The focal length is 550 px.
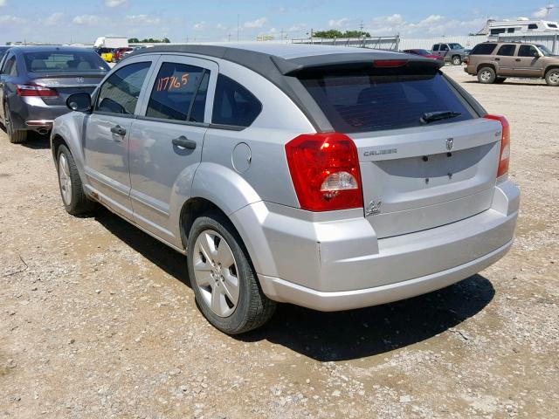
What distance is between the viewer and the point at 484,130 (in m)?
3.23

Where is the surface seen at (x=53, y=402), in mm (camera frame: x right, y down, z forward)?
(-1174, 1006, 2834)

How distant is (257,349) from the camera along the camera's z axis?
3.32m

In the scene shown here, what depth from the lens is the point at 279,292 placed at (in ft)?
9.64

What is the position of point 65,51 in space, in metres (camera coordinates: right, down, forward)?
(-3.90, -2.87, 9.91)

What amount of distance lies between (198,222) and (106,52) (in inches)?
1965

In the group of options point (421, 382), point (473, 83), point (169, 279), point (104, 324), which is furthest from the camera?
point (473, 83)

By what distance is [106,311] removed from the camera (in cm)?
380

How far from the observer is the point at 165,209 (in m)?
3.80

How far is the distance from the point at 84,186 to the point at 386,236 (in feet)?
11.5

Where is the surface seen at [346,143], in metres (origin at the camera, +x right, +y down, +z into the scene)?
(0.33, -0.33, 2.70)

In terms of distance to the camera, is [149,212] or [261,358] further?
[149,212]

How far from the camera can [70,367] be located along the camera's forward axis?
10.3 feet

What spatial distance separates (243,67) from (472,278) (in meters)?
2.49

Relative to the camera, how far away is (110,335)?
3479 millimetres

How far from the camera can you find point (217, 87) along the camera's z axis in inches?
133

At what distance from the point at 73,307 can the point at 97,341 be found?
552 mm

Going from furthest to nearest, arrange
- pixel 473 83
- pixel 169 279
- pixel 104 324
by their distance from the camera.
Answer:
pixel 473 83
pixel 169 279
pixel 104 324

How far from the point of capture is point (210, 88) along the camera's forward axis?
344cm

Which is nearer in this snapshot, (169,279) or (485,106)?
(169,279)

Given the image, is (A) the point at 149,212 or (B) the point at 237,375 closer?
(B) the point at 237,375

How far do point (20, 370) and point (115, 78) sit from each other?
2.63 metres

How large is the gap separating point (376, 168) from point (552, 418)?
1509 mm
